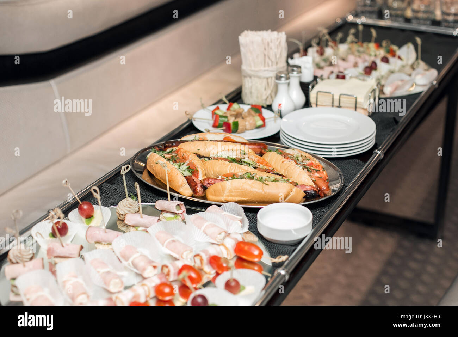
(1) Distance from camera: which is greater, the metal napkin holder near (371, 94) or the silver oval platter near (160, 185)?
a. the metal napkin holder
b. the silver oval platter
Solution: a
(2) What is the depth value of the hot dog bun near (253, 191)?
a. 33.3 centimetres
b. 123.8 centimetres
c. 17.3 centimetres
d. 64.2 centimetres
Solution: b
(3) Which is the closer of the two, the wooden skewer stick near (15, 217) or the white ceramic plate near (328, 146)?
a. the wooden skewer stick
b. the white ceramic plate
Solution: a
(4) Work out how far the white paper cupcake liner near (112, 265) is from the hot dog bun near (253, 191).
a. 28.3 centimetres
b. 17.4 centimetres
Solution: a
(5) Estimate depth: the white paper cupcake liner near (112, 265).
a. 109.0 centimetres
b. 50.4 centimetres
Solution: a
